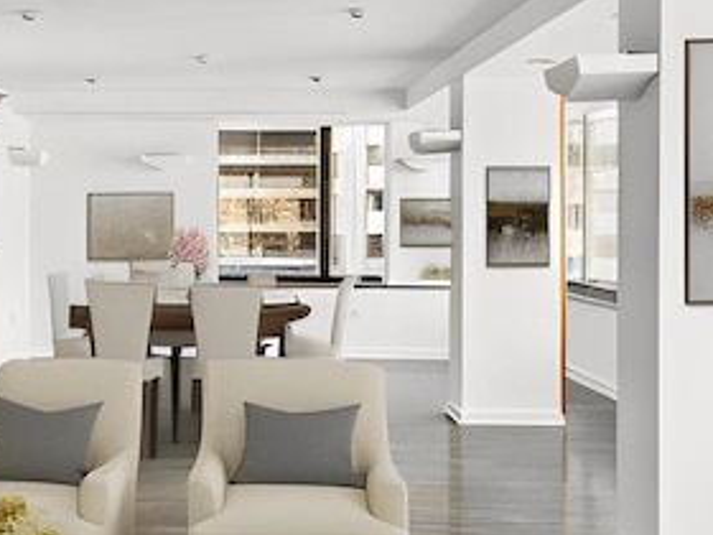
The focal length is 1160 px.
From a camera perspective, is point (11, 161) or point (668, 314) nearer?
point (668, 314)

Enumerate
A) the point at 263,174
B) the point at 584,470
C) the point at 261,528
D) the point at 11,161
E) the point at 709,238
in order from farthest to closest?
the point at 263,174, the point at 11,161, the point at 584,470, the point at 709,238, the point at 261,528

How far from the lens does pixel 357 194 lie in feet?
40.0

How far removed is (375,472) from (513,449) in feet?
11.5

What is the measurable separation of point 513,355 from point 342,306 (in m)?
1.28

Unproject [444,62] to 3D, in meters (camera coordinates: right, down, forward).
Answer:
(0.68, -1.61, 9.24)

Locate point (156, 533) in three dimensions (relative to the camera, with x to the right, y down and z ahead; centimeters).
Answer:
(-94, 125, 542)

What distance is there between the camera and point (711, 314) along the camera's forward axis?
473 cm

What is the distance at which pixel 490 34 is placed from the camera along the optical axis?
7.63 m

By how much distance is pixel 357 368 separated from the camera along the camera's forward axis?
15.6ft

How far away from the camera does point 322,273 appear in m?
12.3

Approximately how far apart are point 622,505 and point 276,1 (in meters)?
3.35

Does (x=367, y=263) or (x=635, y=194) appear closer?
(x=635, y=194)

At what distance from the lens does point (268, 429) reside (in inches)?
178

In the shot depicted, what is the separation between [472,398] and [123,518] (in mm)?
4603

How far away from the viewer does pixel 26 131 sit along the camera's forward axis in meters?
11.4

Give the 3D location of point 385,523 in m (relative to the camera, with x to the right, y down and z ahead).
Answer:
(0.09, 0.88, 4.07)

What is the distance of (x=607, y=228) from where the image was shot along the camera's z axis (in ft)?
35.5

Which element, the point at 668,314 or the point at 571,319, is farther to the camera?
the point at 571,319

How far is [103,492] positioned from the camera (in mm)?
4109

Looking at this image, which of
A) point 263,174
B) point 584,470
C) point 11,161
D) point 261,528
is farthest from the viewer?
point 263,174

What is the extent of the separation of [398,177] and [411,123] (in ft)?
1.87

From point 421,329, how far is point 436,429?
3.84 m
